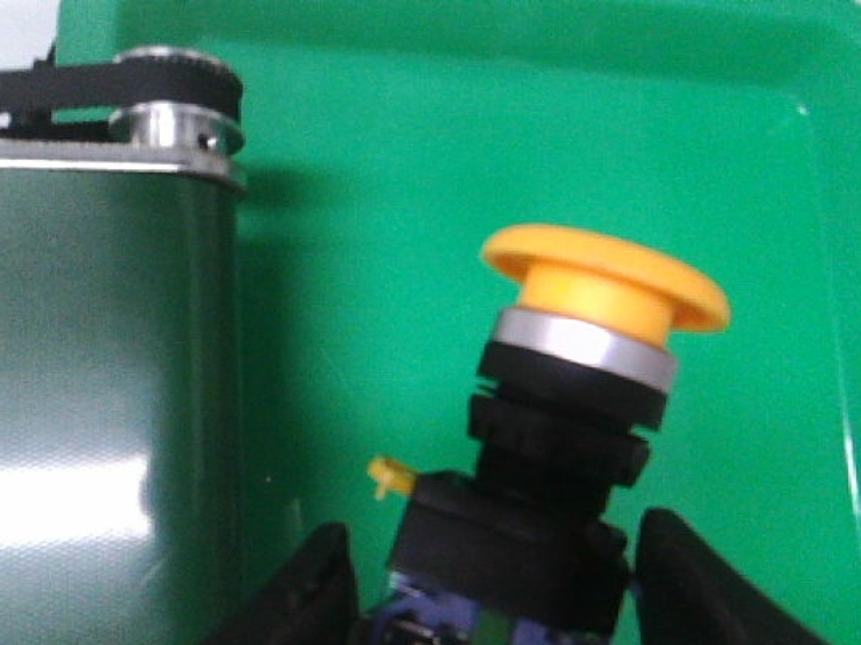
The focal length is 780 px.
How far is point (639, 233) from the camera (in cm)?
26.6
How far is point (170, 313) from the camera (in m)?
0.16
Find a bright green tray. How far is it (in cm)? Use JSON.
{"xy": [740, 136], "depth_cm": 28.3}
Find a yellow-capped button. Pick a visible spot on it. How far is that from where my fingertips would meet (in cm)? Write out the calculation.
Where the fingertips would meet: at (508, 580), depth ≈ 11.7 cm
Yellow-capped button: at (606, 280), depth ≈ 11.5 cm
Ahead = object depth - fingertip depth = 11.5 - 11.7 = -0.2 cm
Right of the fingertips ≈ 1.4 cm
Down from the fingertips ≈ -4.4 cm
Distance = √(ahead² + right² + down²) = √((-0.2)² + 1.4² + (-4.4)²) = 4.6 cm
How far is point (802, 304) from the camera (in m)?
0.28
